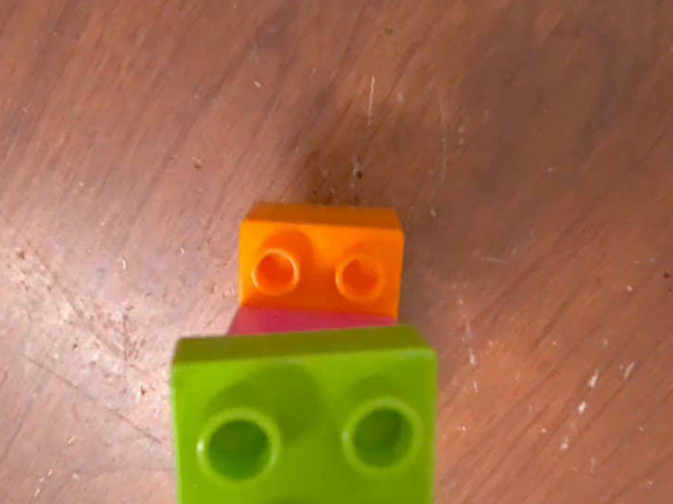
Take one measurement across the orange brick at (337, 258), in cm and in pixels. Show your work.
True size ≈ 3.4 cm
Edges: (239, 251), (401, 264)
Apparent size = √((401 - 239)² + (264 - 251)²) = 163 px
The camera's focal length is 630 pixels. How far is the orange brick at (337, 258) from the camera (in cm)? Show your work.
Distance = focal length × true size / apparent size = 630 × 3.4 / 163 = 13.1 cm
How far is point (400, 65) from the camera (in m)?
0.150
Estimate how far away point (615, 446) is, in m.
0.173
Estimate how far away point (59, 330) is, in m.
0.173
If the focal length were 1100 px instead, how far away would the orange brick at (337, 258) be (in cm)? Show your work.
Distance = focal length × true size / apparent size = 1100 × 3.4 / 163 = 22.9 cm
